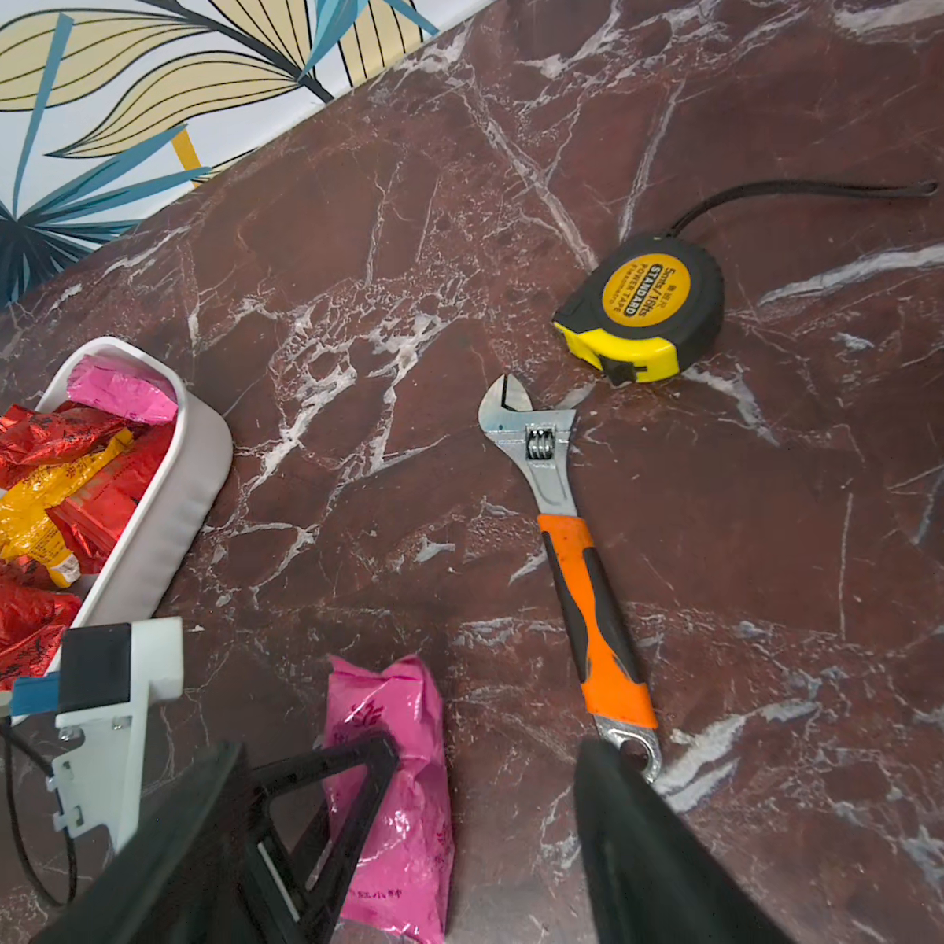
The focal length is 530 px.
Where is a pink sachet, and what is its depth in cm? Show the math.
Position in the image: (113, 388)
Opposite edges: (70, 375), (178, 406)
Size in pixels = sqrt((178 - 70)^2 + (406 - 375)^2) = 112 px
True size ≈ 6.7 cm
Distance from the camera = focal length * true size / size in pixels = 530 * 6.7 / 112 = 31.7 cm
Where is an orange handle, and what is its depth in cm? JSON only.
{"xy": [617, 693], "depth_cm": 24.2}
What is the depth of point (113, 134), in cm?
51.1
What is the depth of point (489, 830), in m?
0.260
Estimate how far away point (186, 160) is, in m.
0.544
